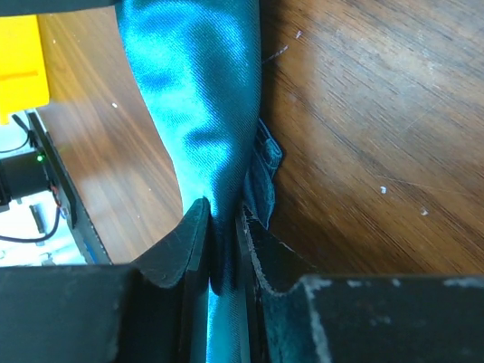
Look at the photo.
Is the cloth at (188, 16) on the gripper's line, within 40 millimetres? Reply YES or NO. NO.
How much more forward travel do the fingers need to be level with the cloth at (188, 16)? About 1.1 inches along the axis.
